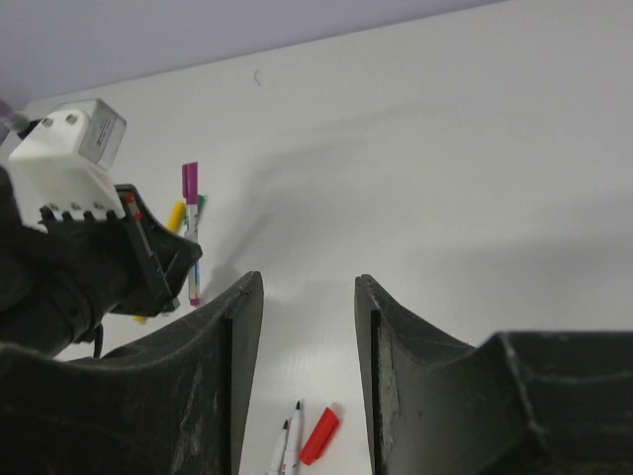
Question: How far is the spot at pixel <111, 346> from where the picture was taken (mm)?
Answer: 393 millimetres.

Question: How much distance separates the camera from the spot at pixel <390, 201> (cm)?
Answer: Estimated at 38 centimetres.

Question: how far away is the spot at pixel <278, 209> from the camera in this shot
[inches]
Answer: Roughly 16 inches.

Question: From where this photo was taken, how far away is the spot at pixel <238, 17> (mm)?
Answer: I'd say 527 millimetres.

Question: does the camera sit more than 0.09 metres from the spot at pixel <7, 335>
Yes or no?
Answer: Yes.

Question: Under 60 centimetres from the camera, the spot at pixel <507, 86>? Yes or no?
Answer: Yes.

